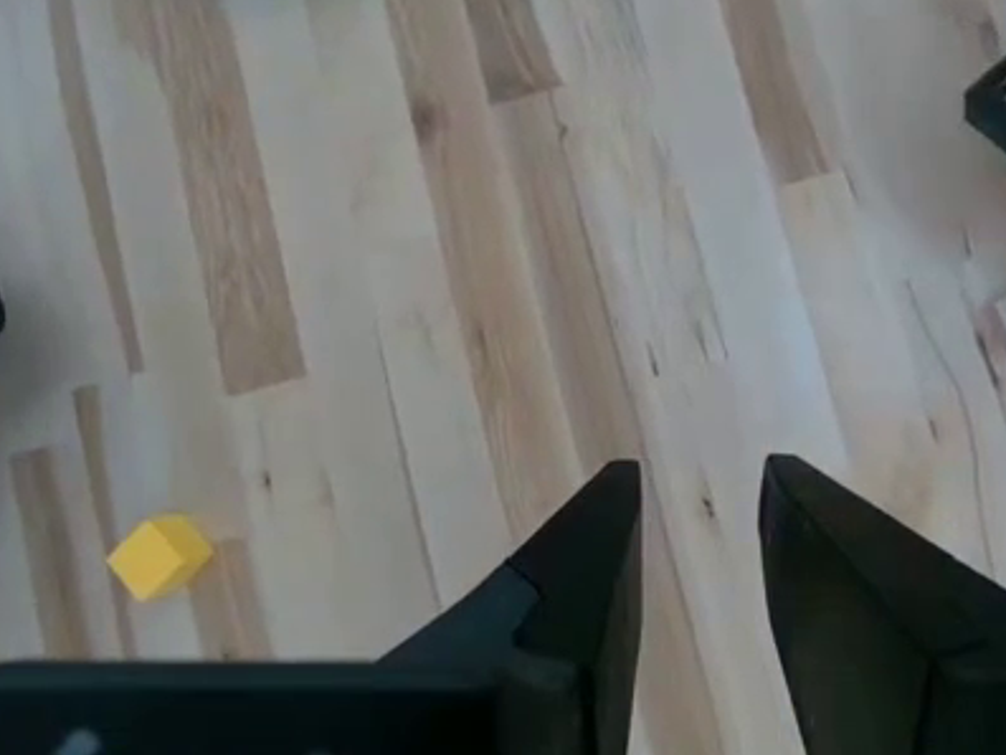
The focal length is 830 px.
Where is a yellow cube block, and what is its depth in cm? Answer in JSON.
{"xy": [165, 551], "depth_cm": 41.0}
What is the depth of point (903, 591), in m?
0.07
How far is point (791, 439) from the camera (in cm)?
41.5
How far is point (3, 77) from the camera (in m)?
0.47
